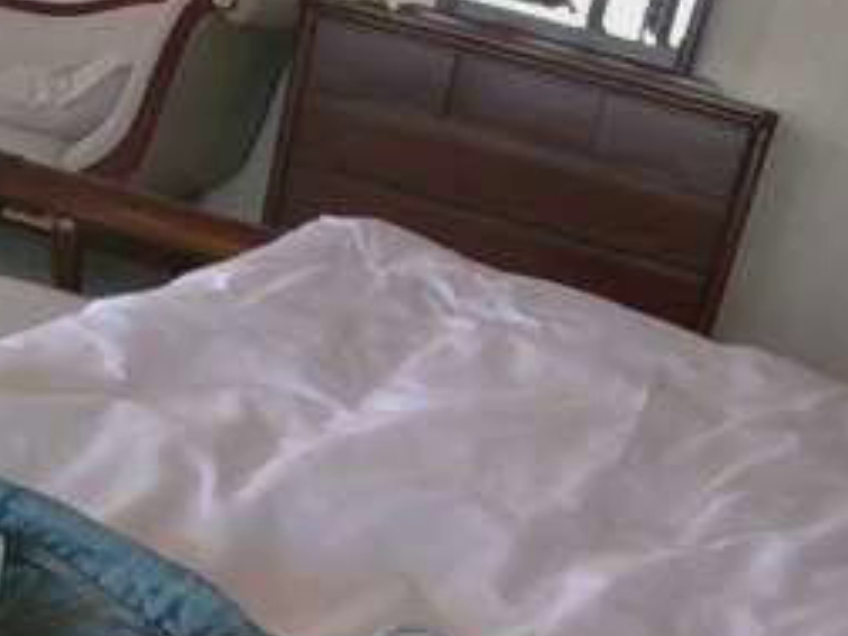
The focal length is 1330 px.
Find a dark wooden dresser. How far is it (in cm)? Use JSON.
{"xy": [597, 176], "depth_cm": 312.5}
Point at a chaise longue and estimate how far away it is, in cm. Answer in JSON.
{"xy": [186, 62], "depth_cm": 298.2}
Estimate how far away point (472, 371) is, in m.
1.223
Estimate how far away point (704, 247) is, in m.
3.128
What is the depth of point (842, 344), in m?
3.605
